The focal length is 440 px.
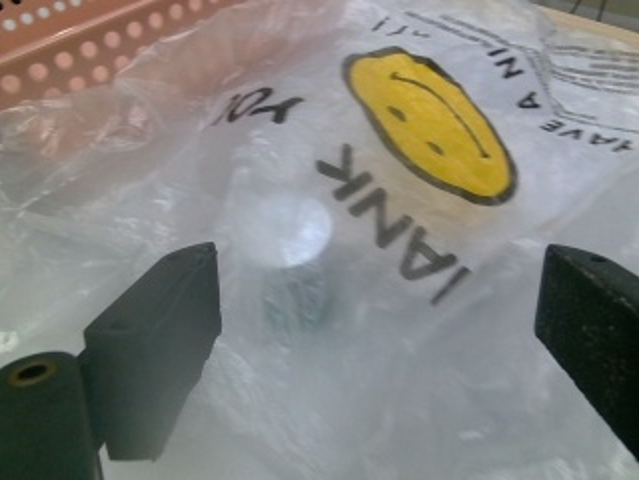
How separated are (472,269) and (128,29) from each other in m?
0.242

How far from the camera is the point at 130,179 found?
0.286 metres

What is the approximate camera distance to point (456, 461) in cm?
16.9

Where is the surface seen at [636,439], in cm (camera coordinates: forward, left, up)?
(6.9, -5.3, -3.3)

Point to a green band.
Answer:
[298, 303]

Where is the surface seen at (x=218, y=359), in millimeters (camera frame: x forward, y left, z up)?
(206, 47, -56)

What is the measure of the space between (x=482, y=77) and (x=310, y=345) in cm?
20.8

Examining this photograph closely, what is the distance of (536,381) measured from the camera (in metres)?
0.184

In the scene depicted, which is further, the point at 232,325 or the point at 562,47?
the point at 562,47

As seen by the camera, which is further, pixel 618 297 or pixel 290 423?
pixel 290 423

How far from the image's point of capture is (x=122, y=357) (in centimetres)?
6.5

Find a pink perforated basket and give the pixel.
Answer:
(36,39)

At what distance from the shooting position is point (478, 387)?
18.5 cm

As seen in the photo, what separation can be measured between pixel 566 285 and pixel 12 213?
1.019 feet

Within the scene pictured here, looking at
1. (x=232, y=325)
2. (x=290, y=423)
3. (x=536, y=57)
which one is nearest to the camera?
(x=290, y=423)

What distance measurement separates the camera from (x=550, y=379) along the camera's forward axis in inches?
7.24

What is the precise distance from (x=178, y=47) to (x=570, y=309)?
0.956 ft

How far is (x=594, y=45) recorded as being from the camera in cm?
28.4

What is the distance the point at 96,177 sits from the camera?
0.291 m
